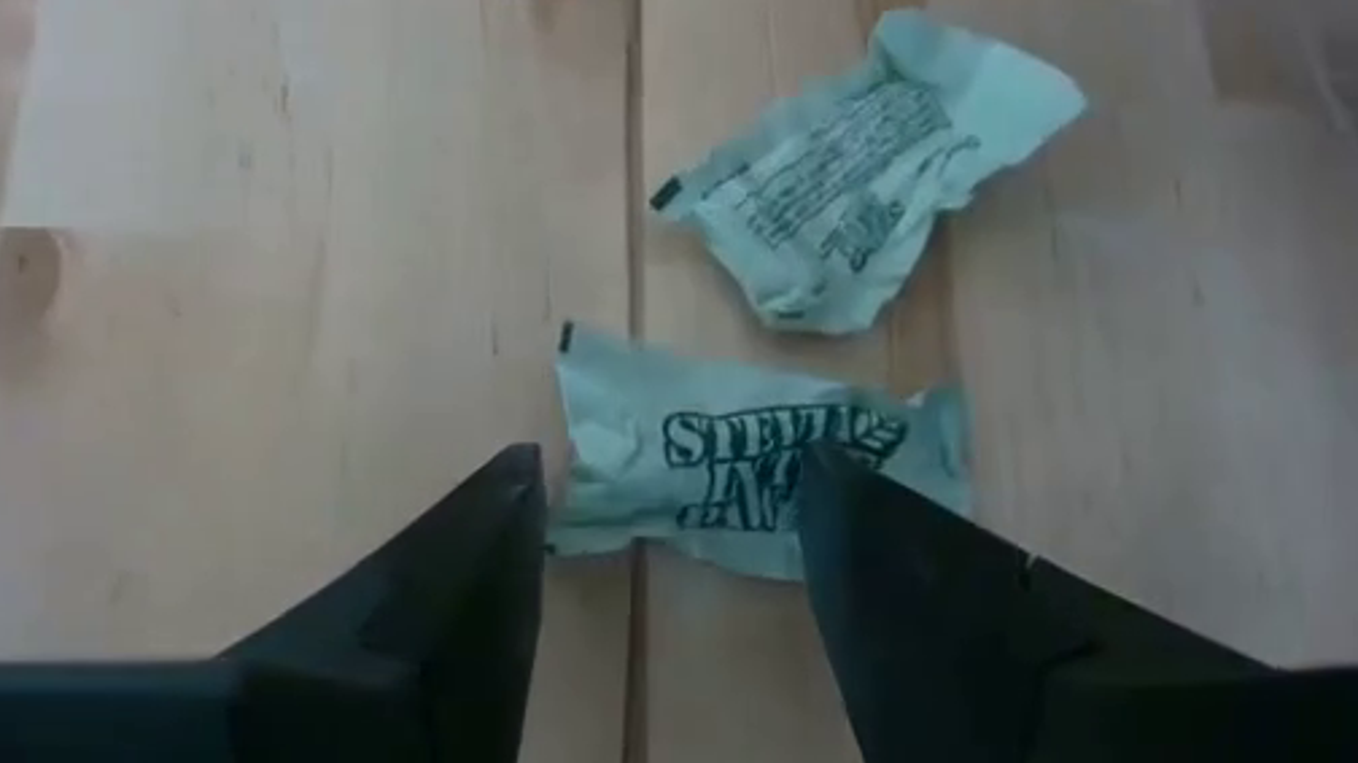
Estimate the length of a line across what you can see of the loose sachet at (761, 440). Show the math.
Actual size ≈ 2.6 cm
Edge pixels: (745, 574), (770, 368)
Apparent size = √((770 − 745)² + (574 − 368)²) = 208 px
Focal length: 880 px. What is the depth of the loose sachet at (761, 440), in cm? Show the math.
Depth = focal length × actual size ÷ apparent size = 880 × 2.6 ÷ 208 = 11.0 cm
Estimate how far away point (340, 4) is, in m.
0.13
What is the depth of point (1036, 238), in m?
0.12
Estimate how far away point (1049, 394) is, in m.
0.12
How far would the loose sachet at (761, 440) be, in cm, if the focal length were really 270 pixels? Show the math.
Depth = focal length × actual size ÷ apparent size = 270 × 2.6 ÷ 208 = 3.4 cm
